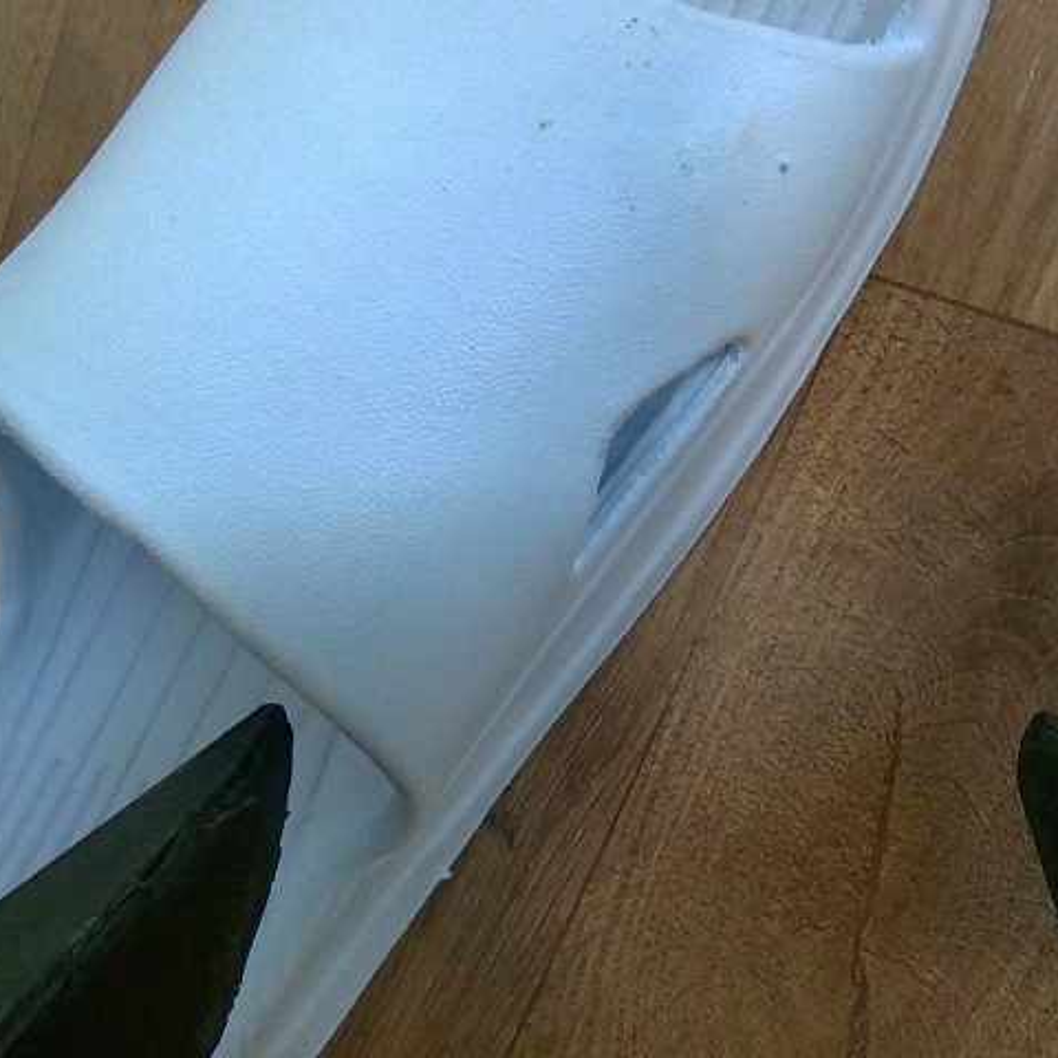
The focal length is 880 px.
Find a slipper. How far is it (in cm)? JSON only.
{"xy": [351, 406], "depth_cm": 8.1}
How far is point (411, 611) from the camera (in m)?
0.08
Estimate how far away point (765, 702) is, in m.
0.12
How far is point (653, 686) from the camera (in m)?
0.13
